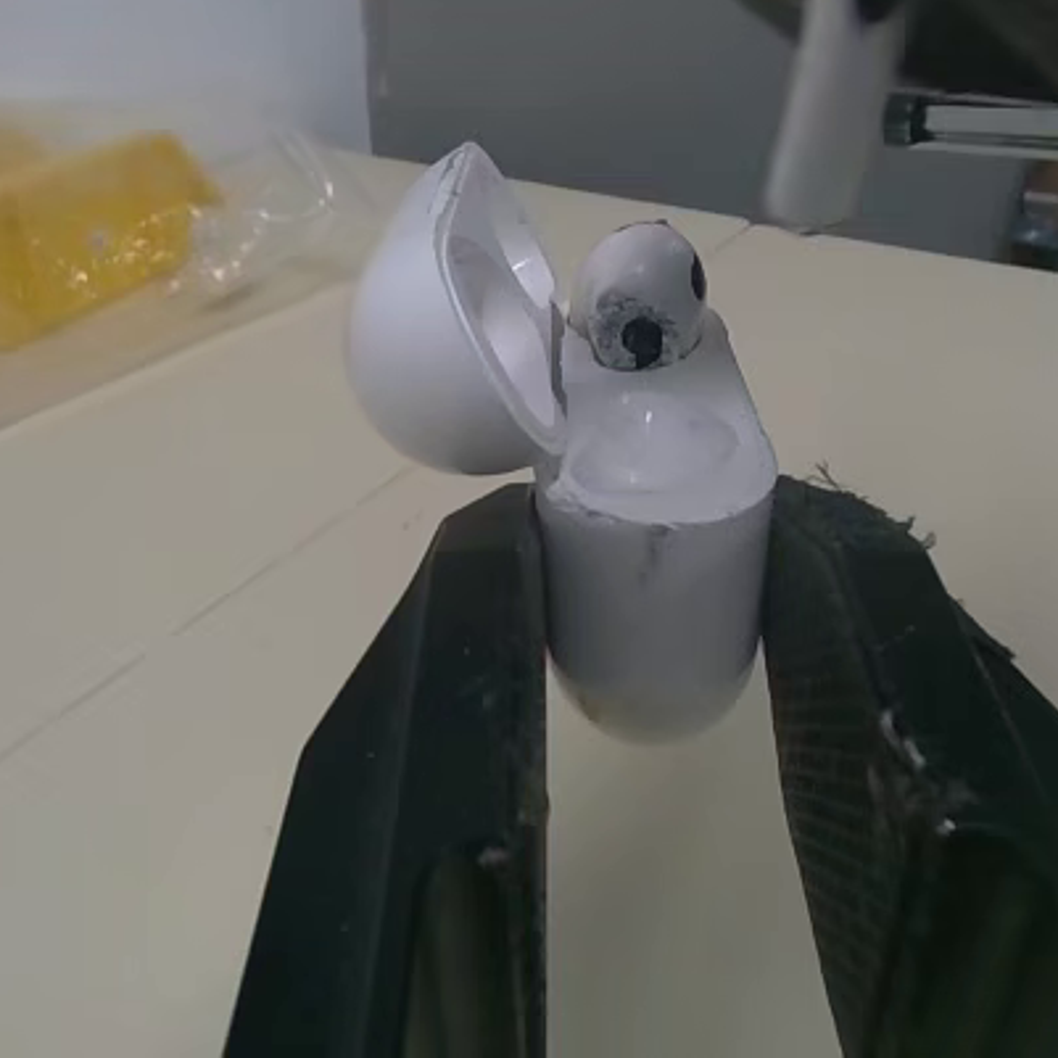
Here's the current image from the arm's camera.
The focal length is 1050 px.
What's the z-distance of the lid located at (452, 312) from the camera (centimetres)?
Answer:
About 7.9 cm from the camera.
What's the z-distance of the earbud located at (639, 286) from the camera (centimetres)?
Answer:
About 9.0 cm from the camera.
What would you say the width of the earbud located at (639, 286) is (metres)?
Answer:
Approximately 0.012 m.
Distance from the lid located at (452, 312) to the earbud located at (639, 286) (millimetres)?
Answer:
Approximately 19 mm.
